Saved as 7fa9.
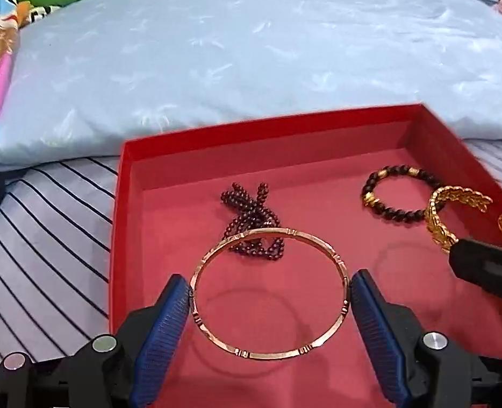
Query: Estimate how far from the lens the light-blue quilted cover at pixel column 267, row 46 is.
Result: 339mm
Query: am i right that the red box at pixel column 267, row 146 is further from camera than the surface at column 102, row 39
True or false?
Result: false
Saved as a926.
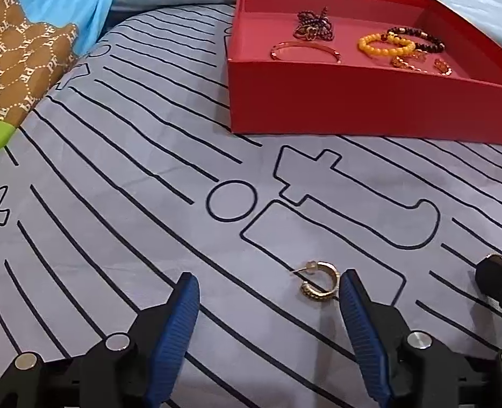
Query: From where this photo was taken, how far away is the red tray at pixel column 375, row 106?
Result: 176mm
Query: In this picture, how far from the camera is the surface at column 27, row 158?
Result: 182mm
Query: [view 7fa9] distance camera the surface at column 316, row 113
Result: 230mm
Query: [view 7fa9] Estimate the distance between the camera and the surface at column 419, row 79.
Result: 301mm
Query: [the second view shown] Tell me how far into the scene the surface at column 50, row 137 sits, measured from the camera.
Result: 196mm
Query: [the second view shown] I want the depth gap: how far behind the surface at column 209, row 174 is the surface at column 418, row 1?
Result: 138mm
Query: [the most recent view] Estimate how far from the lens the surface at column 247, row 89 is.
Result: 170mm
